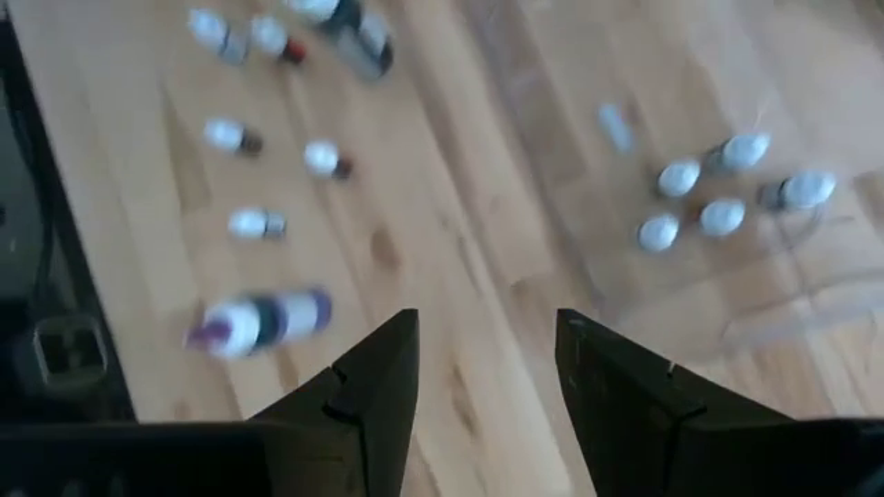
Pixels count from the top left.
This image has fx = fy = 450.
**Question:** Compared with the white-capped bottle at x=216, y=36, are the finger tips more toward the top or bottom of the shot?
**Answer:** The finger tips are closer to the bottom edge than the white-capped bottle at x=216, y=36.

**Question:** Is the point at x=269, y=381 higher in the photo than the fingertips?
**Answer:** No.

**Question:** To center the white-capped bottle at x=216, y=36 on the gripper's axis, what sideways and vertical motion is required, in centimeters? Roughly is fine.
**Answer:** Move the gripper 18 cm left and 9 cm up.

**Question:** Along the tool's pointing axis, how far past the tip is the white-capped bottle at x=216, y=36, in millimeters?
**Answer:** About 253 mm along the axis.

